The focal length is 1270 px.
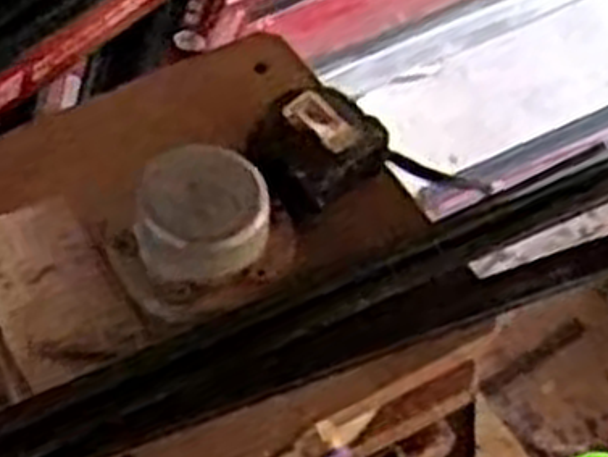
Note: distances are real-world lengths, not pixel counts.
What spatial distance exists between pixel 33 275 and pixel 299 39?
147.9 centimetres

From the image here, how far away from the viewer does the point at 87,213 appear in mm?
628

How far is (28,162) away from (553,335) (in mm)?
1269

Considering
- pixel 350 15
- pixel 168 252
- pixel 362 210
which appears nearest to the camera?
pixel 168 252

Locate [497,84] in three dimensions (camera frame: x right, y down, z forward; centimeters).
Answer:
(31.6, -23.6, 212.7)

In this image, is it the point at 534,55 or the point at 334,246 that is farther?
the point at 534,55

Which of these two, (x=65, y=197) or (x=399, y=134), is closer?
(x=65, y=197)

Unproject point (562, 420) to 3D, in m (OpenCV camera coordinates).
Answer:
(0.360, 0.269, 1.820)

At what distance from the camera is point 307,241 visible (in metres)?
0.616

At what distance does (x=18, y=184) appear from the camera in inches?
24.85

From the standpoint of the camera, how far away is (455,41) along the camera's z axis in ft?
6.972

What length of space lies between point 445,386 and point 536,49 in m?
1.579

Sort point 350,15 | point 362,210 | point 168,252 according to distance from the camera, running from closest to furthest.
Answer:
1. point 168,252
2. point 362,210
3. point 350,15

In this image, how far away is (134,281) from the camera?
1.961ft

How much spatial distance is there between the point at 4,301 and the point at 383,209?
19.5 cm

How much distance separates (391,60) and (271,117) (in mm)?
1549

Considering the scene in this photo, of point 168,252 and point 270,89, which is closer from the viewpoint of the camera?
point 168,252

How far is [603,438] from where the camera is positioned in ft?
5.957

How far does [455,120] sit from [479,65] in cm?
10.2

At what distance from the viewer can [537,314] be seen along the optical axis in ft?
6.218

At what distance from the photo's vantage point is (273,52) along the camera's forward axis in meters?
0.689

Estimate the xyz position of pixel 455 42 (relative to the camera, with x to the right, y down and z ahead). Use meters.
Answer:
(0.248, -0.306, 2.125)

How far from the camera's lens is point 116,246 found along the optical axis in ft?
1.996
